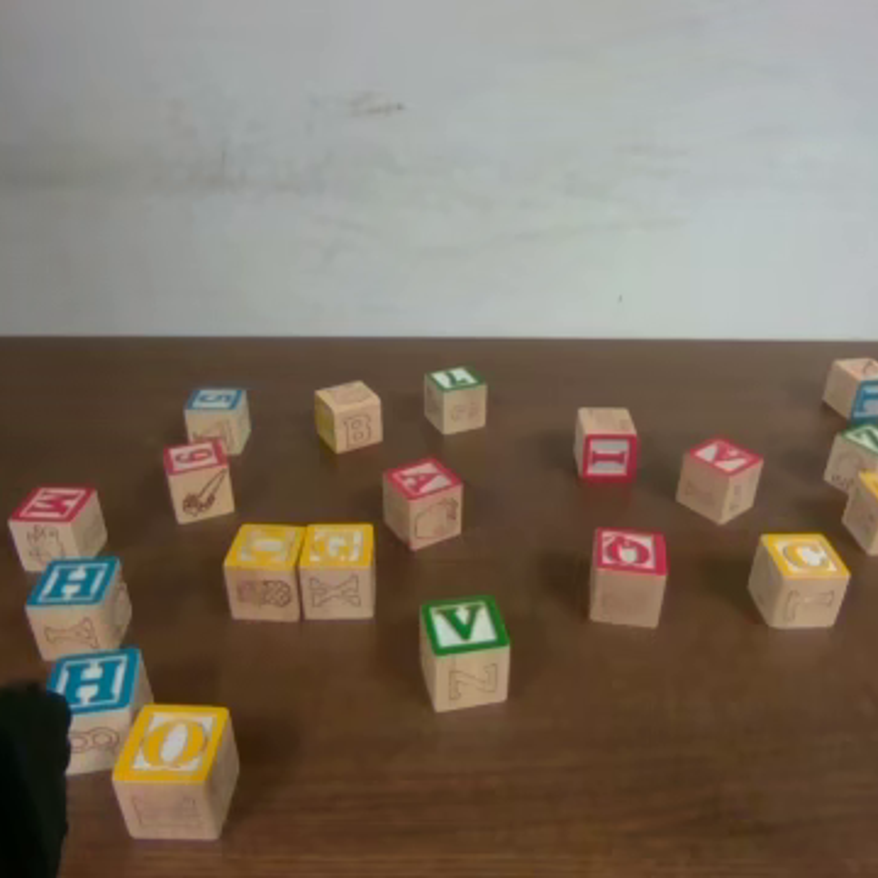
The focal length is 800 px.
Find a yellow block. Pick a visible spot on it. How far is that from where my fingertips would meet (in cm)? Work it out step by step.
Where the fingertips would meet: at (450, 721), depth ~ 9.5 cm
Yellow block: at (798, 579), depth ~ 33.9 cm
Ahead = object depth - fingertip depth = 33.9 - 9.5 = 24.4 cm
Right of the fingertips ~ 14.7 cm
Down from the fingertips ~ 2.6 cm
Total distance = sqrt(ahead**2 + right**2 + down**2) = sqrt(24.4**2 + 14.7**2 + 2.6**2) = 28.6 cm
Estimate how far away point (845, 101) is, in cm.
55.1
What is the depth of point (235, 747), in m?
0.270
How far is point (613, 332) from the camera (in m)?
0.635
